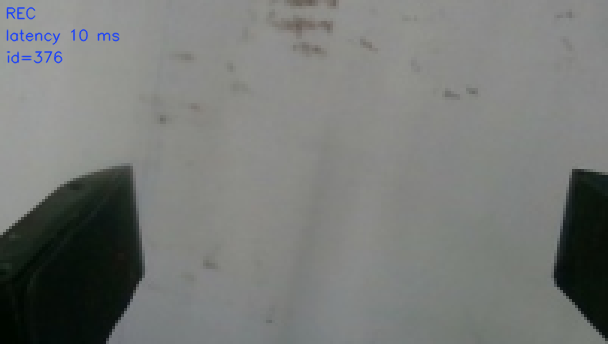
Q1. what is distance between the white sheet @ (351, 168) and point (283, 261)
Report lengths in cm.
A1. 5.8 cm

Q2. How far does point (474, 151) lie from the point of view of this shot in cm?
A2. 23.8 cm

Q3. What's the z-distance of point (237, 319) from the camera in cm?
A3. 26.3 cm

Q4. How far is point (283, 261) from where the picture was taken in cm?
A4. 25.5 cm

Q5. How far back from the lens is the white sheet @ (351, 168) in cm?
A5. 24.3 cm

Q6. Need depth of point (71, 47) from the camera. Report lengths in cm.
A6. 24.1 cm

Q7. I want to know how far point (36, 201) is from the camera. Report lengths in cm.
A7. 25.8 cm

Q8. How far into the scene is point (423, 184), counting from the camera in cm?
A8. 24.2 cm

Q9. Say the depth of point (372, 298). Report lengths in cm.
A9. 25.6 cm

